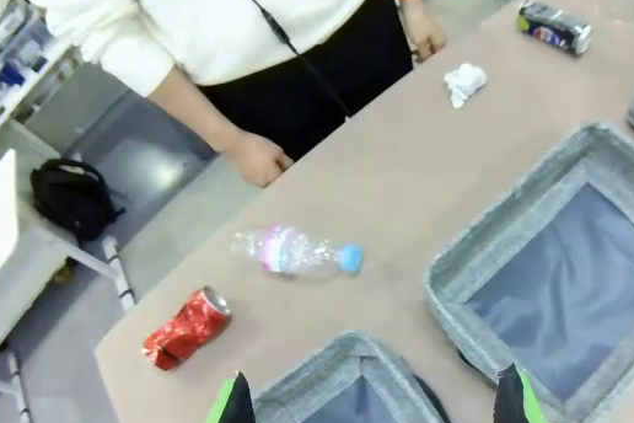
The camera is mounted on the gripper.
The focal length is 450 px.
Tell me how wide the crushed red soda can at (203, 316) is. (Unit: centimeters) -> 5.2 cm.
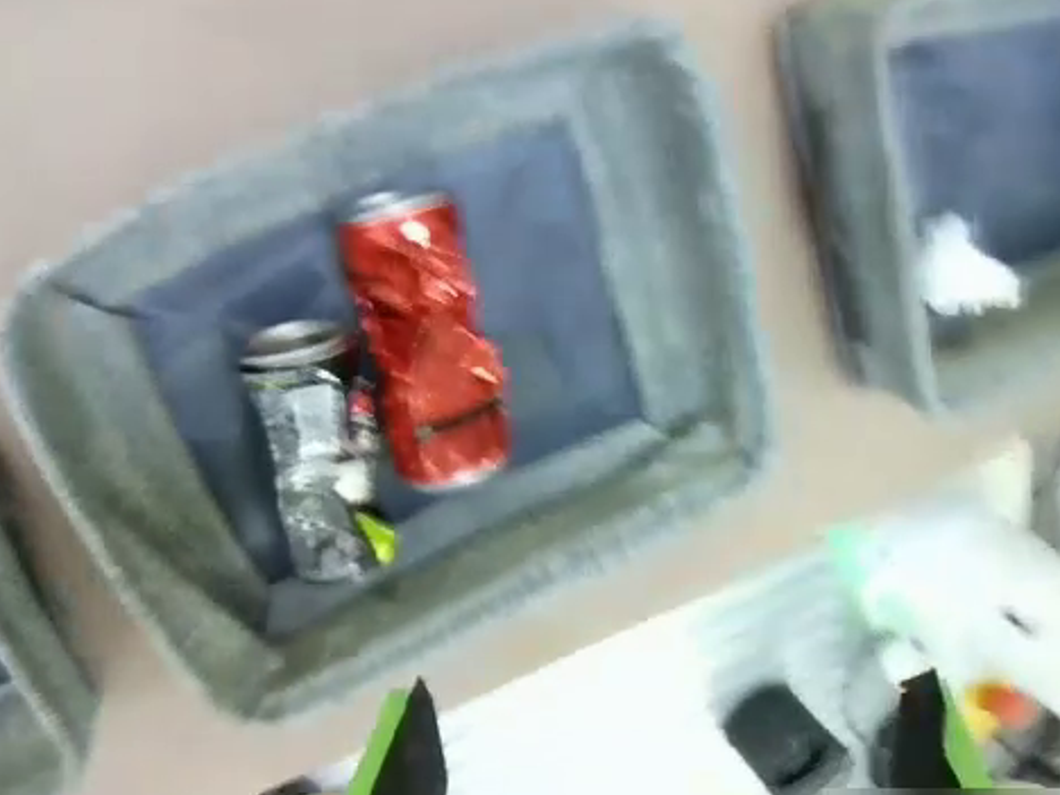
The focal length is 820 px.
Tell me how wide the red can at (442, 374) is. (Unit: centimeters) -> 4.6 cm.
